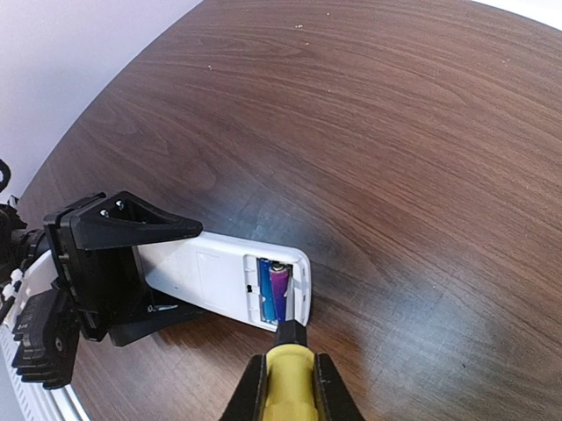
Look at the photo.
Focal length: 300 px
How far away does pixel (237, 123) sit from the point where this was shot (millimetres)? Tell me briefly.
The distance from the camera to pixel (237, 123) is 304 millimetres.
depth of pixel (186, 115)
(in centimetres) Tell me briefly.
Along the camera's viewing axis, pixel (186, 115) is 34.3 centimetres out.
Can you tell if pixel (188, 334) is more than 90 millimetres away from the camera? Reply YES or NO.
YES
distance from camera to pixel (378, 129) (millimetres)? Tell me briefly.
Pixel (378, 129) lies at roughly 247 millimetres from the camera.
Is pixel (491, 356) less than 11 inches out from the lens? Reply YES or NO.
YES
